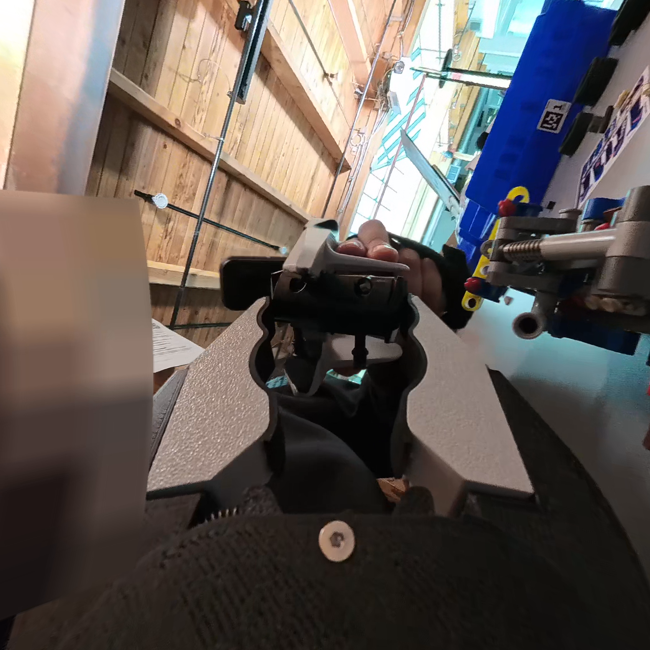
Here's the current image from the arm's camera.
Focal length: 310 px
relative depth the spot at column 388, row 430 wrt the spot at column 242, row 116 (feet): -10
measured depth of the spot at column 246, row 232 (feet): 14
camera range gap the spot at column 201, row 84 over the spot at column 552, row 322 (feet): 9
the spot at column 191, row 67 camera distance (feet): 9
